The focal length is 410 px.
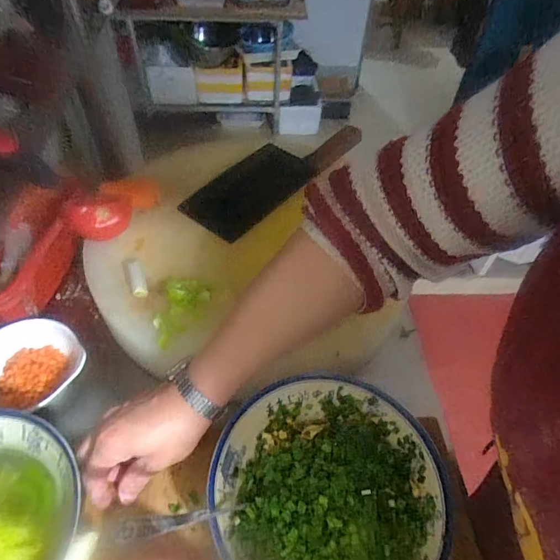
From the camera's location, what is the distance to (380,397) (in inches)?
14.84

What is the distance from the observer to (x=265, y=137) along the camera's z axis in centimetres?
274.2

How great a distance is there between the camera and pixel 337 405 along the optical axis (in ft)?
1.277

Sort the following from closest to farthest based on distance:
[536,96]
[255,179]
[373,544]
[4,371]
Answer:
[536,96] < [373,544] < [4,371] < [255,179]

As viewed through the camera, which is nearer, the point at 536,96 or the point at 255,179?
the point at 536,96

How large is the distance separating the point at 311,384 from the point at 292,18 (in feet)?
8.541

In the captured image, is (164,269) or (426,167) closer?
(426,167)

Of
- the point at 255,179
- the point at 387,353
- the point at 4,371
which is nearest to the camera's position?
the point at 4,371

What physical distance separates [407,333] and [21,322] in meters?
0.460

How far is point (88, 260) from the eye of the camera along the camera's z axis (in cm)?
48.9

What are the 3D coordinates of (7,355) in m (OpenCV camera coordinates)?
(-0.307, 0.085, 0.460)

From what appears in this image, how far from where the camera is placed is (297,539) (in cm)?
31.1

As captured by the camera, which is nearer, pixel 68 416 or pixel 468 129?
pixel 468 129

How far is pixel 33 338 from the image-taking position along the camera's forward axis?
466 mm

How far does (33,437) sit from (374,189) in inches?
14.41

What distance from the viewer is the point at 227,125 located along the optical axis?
2549 millimetres

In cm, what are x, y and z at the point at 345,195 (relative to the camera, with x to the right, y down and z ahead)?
(4.7, -6.0, 29.6)

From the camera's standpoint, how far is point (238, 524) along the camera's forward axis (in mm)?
310

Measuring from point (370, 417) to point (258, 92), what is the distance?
96.97 inches

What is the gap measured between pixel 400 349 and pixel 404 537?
24.8 centimetres

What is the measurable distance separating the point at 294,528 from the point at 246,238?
1.109ft

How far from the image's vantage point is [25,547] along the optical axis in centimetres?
32.2

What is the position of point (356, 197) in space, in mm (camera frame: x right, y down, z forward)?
(54, -58, 293)
